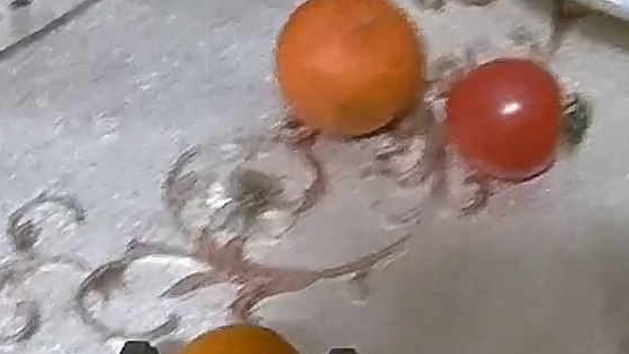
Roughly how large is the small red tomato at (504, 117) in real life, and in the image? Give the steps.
Physical size ≈ 2.7 cm
Endpoints: (504, 59), (504, 178)
Apparent size = 178 − 59 = 119 px
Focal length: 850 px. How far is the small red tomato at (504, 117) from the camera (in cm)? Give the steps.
Distance = focal length × physical size ÷ apparent size = 850 × 2.7 ÷ 119 = 19.3 cm
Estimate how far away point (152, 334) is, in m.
0.180
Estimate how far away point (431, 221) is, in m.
0.192
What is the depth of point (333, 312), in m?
0.181
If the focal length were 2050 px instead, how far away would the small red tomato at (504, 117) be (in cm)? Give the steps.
Distance = focal length × physical size ÷ apparent size = 2050 × 2.7 ÷ 119 = 46.5 cm
